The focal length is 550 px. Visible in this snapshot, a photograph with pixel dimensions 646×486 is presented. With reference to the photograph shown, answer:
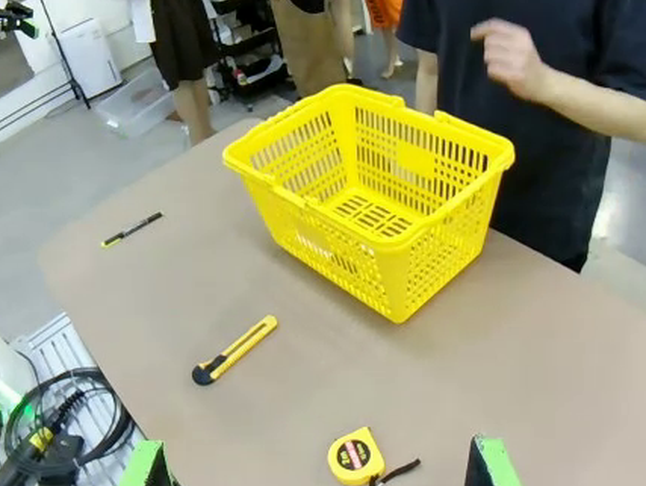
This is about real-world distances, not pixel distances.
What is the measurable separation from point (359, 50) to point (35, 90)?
2.593m

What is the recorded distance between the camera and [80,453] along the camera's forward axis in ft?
2.703

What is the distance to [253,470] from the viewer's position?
61.4 cm

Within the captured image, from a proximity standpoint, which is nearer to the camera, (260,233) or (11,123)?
(260,233)

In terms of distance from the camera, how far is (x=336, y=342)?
2.414ft

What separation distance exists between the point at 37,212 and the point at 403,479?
2948 millimetres

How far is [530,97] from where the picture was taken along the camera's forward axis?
2.319 ft

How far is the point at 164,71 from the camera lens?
2383 mm

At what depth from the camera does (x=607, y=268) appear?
1.945 m

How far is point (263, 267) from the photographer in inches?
34.49

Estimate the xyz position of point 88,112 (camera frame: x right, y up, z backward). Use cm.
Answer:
(-176.0, 100.8, -383.0)

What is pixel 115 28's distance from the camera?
415.3cm

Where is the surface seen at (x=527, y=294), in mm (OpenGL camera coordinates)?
(288, -69, -738)

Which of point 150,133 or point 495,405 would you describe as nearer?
point 495,405

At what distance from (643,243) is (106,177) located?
2.789m

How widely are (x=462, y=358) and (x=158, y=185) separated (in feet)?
2.423

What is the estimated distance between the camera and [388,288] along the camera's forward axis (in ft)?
2.177

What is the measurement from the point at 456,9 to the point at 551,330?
20.16 inches

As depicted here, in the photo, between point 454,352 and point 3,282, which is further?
point 3,282

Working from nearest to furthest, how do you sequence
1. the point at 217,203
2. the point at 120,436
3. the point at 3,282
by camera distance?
the point at 120,436
the point at 217,203
the point at 3,282

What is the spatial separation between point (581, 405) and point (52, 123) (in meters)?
4.209

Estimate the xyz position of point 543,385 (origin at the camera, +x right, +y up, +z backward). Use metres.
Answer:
(0.275, -0.172, -0.628)

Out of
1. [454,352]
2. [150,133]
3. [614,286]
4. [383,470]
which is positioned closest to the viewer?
[383,470]
